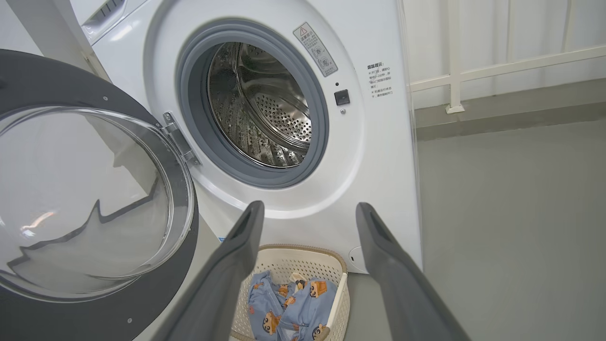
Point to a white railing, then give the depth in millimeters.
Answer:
(473,71), 941 millimeters

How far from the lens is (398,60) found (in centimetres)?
29.7

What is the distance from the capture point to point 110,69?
48.1 cm

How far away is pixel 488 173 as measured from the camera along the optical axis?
751mm

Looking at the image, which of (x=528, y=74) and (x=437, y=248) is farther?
(x=528, y=74)

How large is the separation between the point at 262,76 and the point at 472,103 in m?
0.962

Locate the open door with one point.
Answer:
[95, 312]

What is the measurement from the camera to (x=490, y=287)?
467mm

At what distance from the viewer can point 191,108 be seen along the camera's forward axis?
0.489 meters

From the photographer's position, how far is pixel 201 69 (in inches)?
18.65

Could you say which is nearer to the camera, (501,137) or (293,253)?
(293,253)

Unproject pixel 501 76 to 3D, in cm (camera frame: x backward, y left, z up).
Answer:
(-98.0, -86.8, 40.4)

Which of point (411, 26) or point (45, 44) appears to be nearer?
point (411, 26)

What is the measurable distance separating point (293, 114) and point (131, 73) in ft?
1.430

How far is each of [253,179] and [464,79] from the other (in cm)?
98.6

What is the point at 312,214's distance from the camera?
0.513 meters

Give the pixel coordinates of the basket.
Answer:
(338, 274)

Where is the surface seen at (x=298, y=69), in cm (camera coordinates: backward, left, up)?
(-36.2, 0.5, 15.7)

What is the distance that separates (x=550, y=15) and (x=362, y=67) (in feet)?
3.362

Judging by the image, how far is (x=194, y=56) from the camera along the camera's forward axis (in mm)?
414
